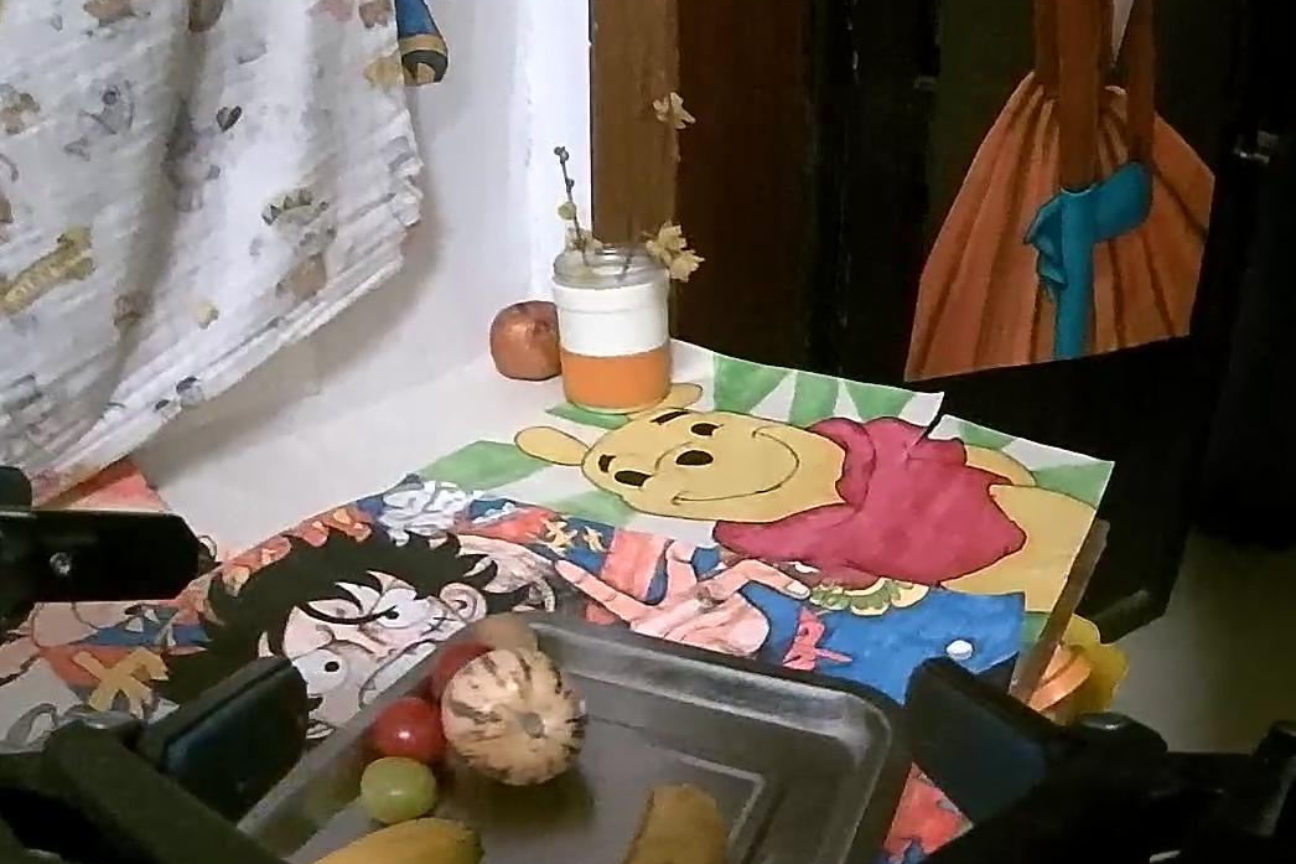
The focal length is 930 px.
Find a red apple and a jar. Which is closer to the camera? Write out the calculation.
Red apple: at (525, 337), depth ≈ 71.7 cm
Jar: at (613, 334), depth ≈ 64.8 cm
Compare the depths: 64.8 < 71.7
Closer: jar
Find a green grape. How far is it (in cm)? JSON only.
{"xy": [397, 790], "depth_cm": 31.6}
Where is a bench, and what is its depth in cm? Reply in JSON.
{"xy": [297, 458], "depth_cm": 60.6}
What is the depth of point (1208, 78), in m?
1.017
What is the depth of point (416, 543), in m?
0.508
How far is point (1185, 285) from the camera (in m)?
1.149
